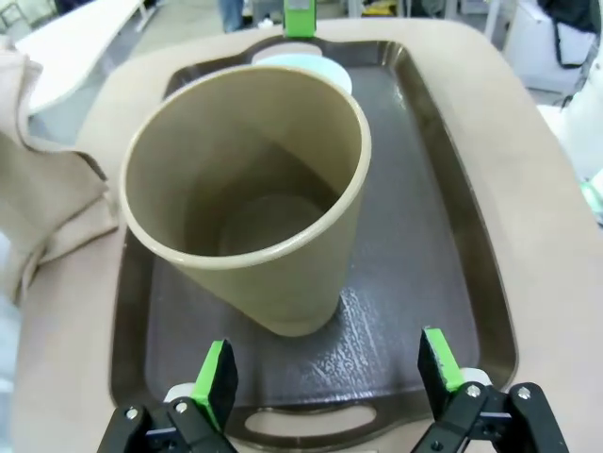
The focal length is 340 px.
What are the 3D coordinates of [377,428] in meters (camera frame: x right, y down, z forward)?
(0.045, 0.118, 0.178)

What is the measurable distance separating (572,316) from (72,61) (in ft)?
3.057

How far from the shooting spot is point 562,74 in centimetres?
147.3

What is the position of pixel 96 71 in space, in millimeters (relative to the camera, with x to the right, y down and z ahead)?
(-486, -380, 651)

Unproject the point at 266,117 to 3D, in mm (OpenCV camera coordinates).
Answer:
(-16, -51, 149)

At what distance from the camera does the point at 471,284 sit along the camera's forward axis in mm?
235

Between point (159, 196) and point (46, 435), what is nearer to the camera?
point (159, 196)

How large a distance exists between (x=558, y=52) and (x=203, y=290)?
211.9cm

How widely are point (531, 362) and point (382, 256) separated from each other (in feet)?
0.485

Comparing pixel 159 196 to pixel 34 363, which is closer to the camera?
pixel 159 196

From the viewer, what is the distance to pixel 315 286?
12.9 centimetres

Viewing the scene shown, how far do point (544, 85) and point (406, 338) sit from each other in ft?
7.286

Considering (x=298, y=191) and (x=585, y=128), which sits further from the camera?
(x=585, y=128)

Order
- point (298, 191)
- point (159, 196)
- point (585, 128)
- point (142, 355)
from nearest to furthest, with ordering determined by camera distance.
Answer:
1. point (159, 196)
2. point (298, 191)
3. point (142, 355)
4. point (585, 128)

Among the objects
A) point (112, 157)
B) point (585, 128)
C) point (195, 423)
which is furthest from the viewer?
point (585, 128)

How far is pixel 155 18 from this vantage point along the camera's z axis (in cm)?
257.5

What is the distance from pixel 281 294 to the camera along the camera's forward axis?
120mm

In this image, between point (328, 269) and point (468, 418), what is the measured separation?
0.231ft

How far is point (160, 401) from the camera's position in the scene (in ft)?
0.713

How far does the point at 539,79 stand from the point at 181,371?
7.549 ft

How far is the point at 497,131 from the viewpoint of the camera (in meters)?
0.315

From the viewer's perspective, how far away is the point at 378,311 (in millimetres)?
237

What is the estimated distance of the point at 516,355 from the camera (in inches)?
7.33
